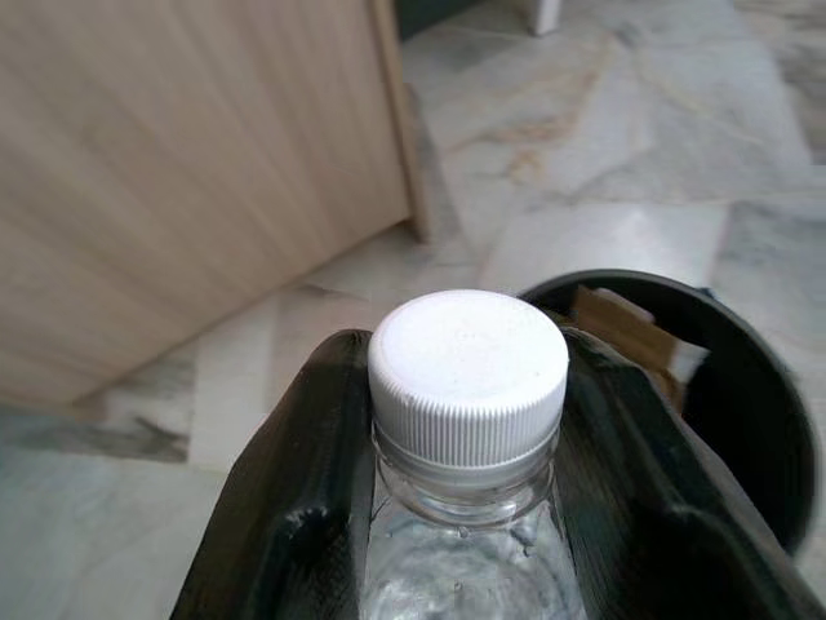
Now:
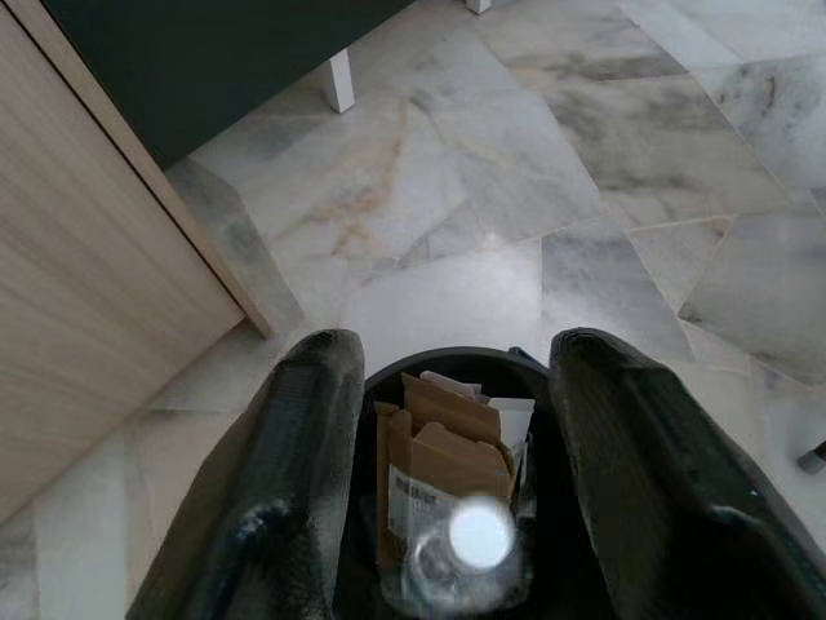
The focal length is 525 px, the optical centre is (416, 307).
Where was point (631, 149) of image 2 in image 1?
out of view
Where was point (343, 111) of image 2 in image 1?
[541, 35]
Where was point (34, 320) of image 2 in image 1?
[252, 159]
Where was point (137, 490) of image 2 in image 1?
[282, 351]
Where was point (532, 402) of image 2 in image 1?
[706, 353]
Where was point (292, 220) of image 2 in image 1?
[468, 135]
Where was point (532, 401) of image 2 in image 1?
[706, 351]
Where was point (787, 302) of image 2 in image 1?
out of view
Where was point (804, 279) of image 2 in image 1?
out of view
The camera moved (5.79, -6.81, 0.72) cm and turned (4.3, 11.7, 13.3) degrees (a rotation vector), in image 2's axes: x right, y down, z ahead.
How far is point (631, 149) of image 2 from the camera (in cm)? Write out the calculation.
Match in image 1: out of view, so can't triangulate
Estimated depth ~ 97.9 cm
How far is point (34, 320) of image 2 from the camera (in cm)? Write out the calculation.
Match in image 1: (252, 159)
Lens distortion: small
With the camera's turn undone = (252, 159) rotated by (-4.3, -11.7, -13.3) degrees = (100, 246)
Disparity in y = 246 - 320 = -74 px
Pixels from centre = 246 - 307 = -61 px
Depth = (focal length * move down - pixels from centre * move ahead) / disparity = (525 * (-6.81) - (-61) * 0.72) / (-74) = (-3575.25 - (-43.92)) / (-74) = -3531.33 / (-74) = 47.7 cm
